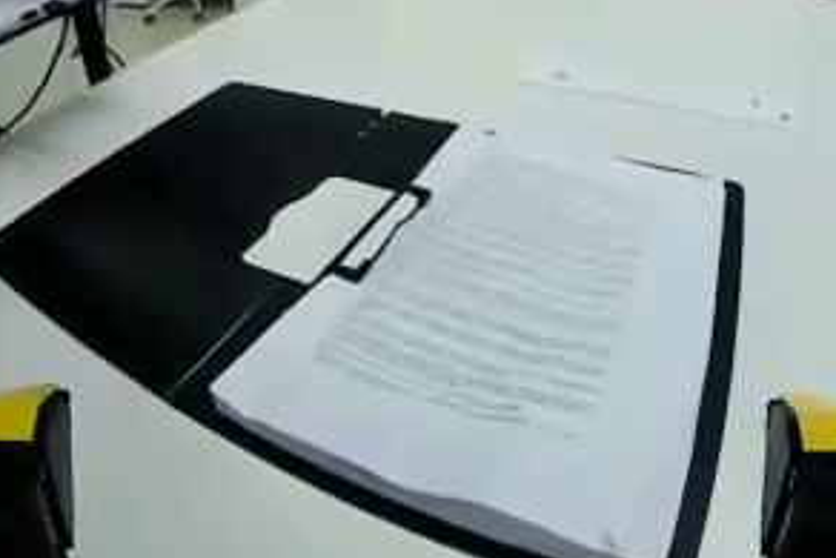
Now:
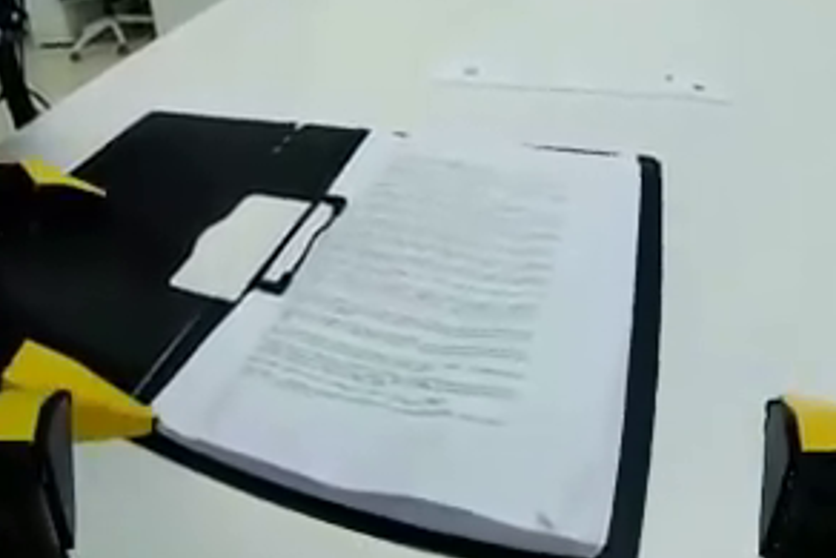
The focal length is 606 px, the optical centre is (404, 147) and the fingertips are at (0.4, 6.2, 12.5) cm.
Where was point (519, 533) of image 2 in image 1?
[581, 551]
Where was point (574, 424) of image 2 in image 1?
[644, 445]
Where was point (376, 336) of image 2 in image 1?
[453, 335]
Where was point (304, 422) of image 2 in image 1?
[374, 415]
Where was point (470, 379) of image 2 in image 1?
[546, 388]
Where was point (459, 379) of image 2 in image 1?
[535, 387]
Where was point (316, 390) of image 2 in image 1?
[389, 384]
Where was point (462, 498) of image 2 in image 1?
[529, 510]
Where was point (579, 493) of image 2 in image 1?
[645, 516]
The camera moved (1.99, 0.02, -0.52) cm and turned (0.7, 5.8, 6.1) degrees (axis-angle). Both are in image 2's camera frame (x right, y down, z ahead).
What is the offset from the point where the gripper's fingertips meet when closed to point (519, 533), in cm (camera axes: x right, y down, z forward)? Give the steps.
Same point in image 1: (581, 551)
Lens distortion: too large to triangulate
Estimated depth ~ 19.7 cm
Right of the camera ~ 4.5 cm
Down from the camera ~ 15.0 cm
Offset = (right, down, depth) - fingertips = (4.5, 15.0, 19.7) - (0.4, 6.2, 12.5) = (4.1, 8.8, 7.2) cm
Between the fingers? no
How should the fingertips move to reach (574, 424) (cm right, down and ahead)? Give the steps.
Same point in image 1: (644, 445)
Lens distortion: too large to triangulate
Estimated depth ~ 23.7 cm
Right of the camera ~ 7.4 cm
Down from the camera ~ 12.1 cm
Offset = (right, down, depth) - fingertips = (7.4, 12.1, 23.7) - (0.4, 6.2, 12.5) = (7.0, 5.9, 11.2) cm
Between the fingers? no
